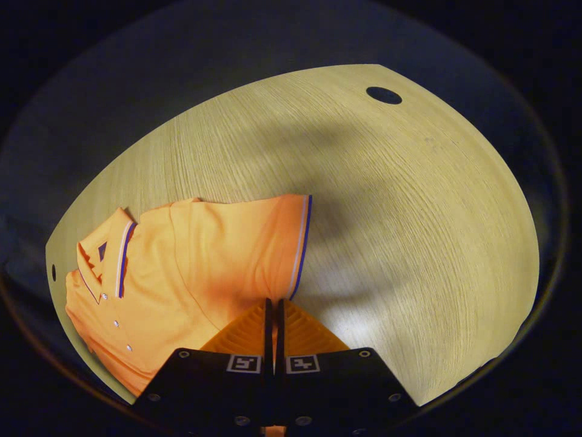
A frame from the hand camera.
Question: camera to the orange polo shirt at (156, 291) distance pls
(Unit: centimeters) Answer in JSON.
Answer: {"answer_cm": 14.5}

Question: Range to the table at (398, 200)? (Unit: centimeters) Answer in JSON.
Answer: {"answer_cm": 15.7}

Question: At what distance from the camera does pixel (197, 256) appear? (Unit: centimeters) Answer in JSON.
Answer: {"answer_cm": 15.5}

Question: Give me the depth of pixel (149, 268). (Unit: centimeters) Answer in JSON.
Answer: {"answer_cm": 15.3}

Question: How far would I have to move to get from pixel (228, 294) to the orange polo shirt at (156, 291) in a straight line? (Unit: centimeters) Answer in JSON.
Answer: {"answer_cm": 8.3}

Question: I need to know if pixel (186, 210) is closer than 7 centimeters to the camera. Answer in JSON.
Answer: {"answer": false}

